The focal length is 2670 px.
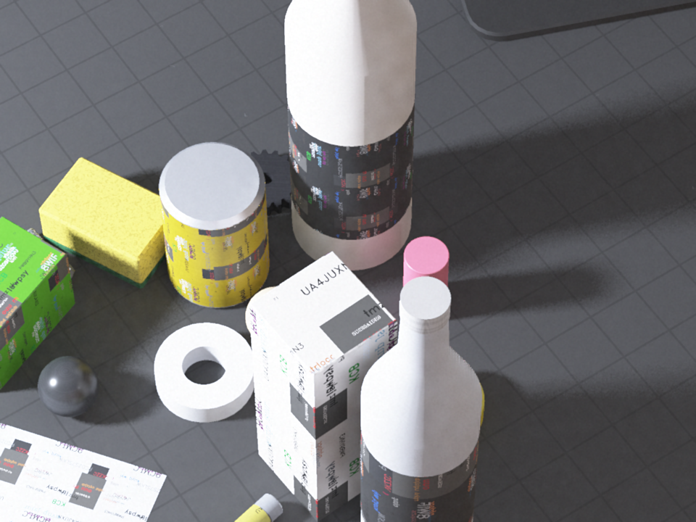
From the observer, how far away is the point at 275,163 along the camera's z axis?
6.523 ft

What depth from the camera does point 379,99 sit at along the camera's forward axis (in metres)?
1.783

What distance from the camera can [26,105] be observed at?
2033 millimetres

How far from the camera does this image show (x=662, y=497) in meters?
1.846

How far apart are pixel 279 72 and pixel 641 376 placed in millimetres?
377

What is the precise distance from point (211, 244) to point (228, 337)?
0.077m

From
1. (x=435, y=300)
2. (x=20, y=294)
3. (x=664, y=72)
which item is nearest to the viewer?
(x=435, y=300)

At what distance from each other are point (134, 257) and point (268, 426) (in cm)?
18.1

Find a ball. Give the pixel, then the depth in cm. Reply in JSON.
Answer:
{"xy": [68, 386], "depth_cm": 185.0}

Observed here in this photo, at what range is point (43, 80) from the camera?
6.712 ft

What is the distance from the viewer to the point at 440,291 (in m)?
1.582

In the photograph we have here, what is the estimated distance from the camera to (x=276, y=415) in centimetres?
178.1

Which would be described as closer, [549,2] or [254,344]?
[254,344]

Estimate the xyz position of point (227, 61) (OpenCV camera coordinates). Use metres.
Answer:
(-0.093, -0.154, 2.055)

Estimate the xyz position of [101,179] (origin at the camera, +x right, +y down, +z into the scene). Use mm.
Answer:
(-180, -59, 1946)

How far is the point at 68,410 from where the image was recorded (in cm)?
185.8

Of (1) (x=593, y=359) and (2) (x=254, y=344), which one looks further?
(1) (x=593, y=359)

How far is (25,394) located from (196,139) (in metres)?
0.250
